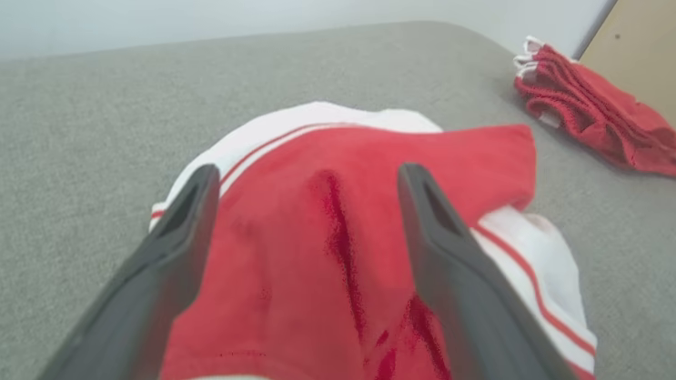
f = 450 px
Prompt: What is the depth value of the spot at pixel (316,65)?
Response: The spot at pixel (316,65) sits about 15 in away.

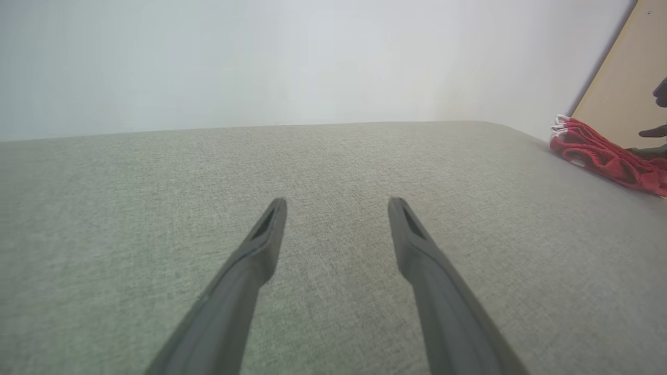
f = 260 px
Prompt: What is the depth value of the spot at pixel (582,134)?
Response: The spot at pixel (582,134) sits about 14 in away.

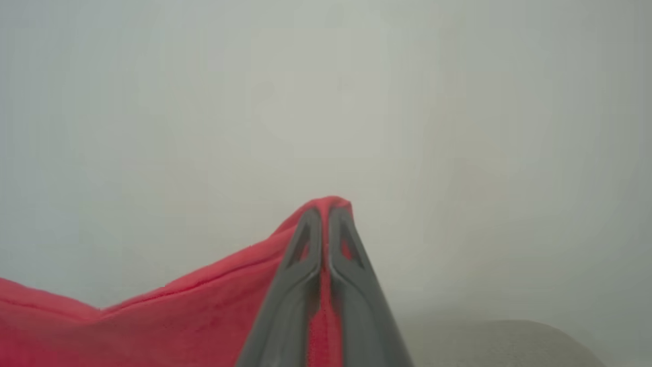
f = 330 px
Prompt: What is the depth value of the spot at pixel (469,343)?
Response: The spot at pixel (469,343) sits about 17 in away.

